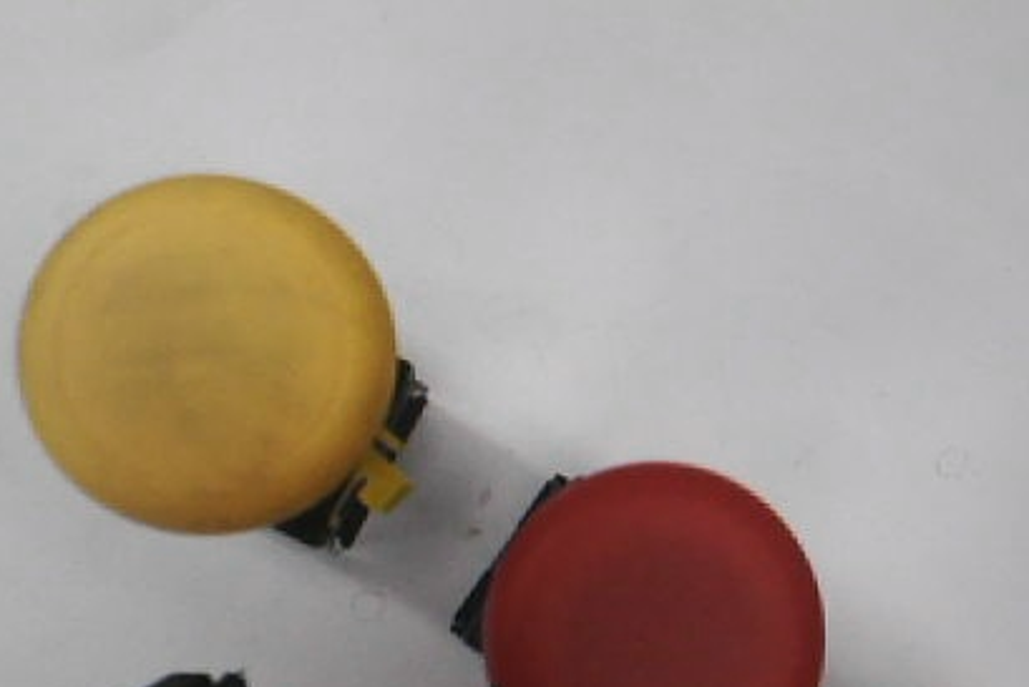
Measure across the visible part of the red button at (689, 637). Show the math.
Actual span ≈ 3.8 cm
Endpoints: (486, 637), (823, 637)
Apparent span = 823 - 486 = 337 px
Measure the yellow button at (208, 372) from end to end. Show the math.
Actual span ≈ 3.8 cm
Endpoints: (208, 177), (208, 532)
Apparent span = 532 - 177 = 355 px
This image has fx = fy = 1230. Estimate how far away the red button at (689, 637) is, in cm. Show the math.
Distance = focal length × actual span / apparent span = 1230 × 3.8 / 337 = 13.9 cm
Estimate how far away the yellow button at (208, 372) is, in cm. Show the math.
Distance = focal length × actual span / apparent span = 1230 × 3.8 / 355 = 13.2 cm
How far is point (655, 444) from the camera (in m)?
0.216
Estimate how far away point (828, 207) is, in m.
0.226
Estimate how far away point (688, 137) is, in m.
0.222
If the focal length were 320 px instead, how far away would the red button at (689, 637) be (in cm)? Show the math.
Distance = focal length × actual span / apparent span = 320 × 3.8 / 337 = 3.6 cm
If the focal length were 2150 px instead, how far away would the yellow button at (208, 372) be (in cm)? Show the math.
Distance = focal length × actual span / apparent span = 2150 × 3.8 / 355 = 23.0 cm
